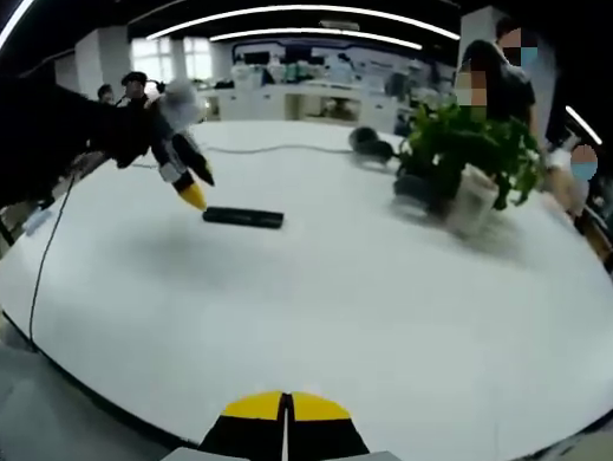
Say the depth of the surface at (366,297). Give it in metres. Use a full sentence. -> Looking through the camera, the surface at (366,297) is about 0.318 metres away.
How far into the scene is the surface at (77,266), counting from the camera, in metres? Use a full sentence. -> In this image, the depth of the surface at (77,266) is roughly 0.318 metres.
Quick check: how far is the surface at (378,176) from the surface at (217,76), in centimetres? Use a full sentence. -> As the crow flies, the surface at (378,176) to the surface at (217,76) is 463.8 centimetres.
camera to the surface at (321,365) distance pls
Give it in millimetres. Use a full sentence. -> The distance from the camera to the surface at (321,365) is 237 millimetres.
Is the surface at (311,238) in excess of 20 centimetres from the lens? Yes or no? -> yes
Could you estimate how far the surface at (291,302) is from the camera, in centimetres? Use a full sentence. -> Measured from the camera, the surface at (291,302) is 30.3 centimetres away.
